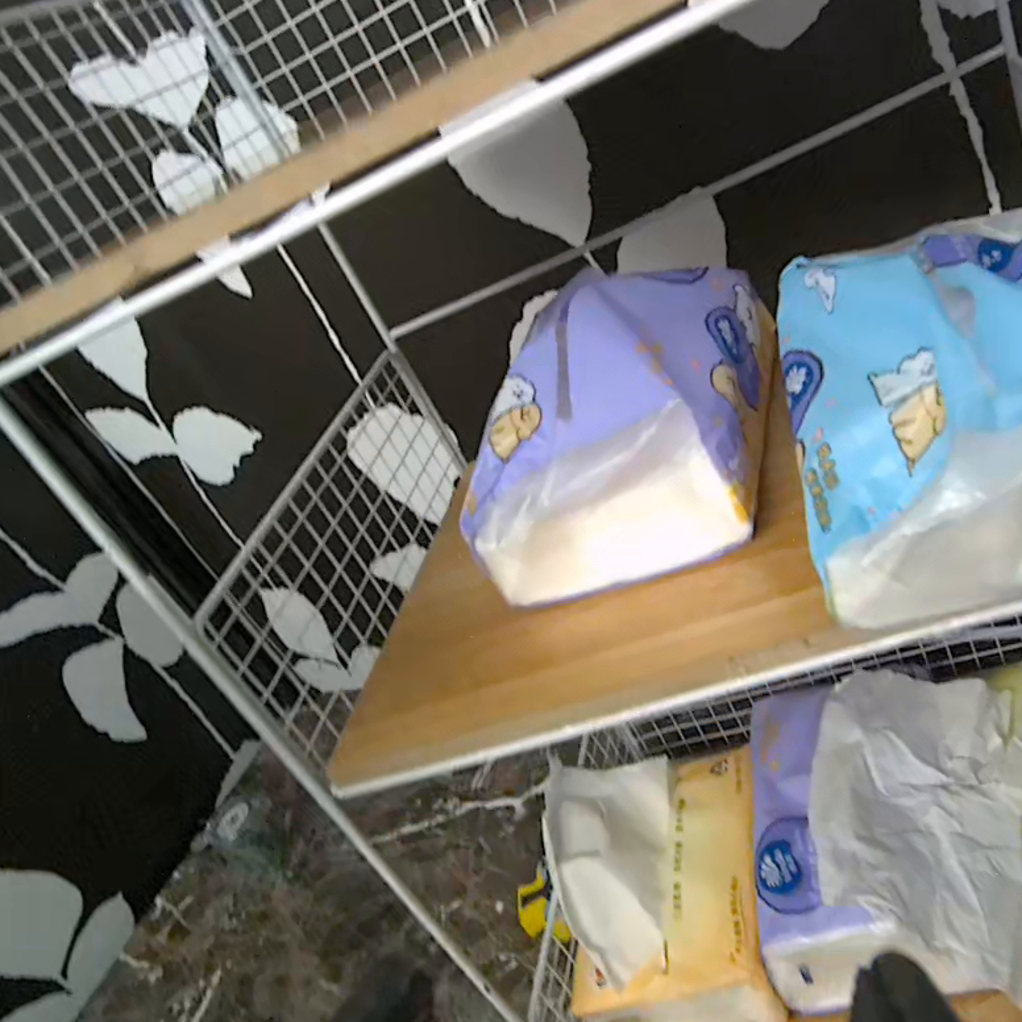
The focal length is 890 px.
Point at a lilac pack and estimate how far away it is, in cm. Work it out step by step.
Location: (619, 449)
Opposite edges: (598, 589), (640, 273)
Size in the image = √((640 - 598)² + (589 - 273)²) = 319 px
Physical size ≈ 10.8 cm
Distance = focal length · physical size / size in the image = 890 · 10.8 / 319 = 30.1 cm
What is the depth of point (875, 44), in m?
0.394
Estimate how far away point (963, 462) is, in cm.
20.7
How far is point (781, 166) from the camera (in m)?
0.442
